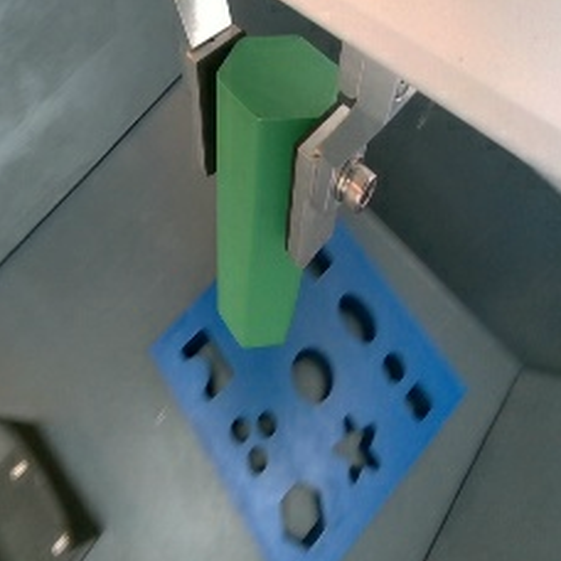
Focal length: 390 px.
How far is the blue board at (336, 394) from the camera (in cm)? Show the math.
Physical span ≈ 23.3 cm
Opposite edges: (214, 462), (429, 343)
Span in pixels = √((429 − 214)² + (462 − 343)²) = 246 px
Depth = focal length × physical span / span in pixels = 390 × 23.3 / 246 = 36.9 cm
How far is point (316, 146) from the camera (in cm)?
11.1
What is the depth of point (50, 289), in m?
0.469
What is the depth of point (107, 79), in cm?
50.0
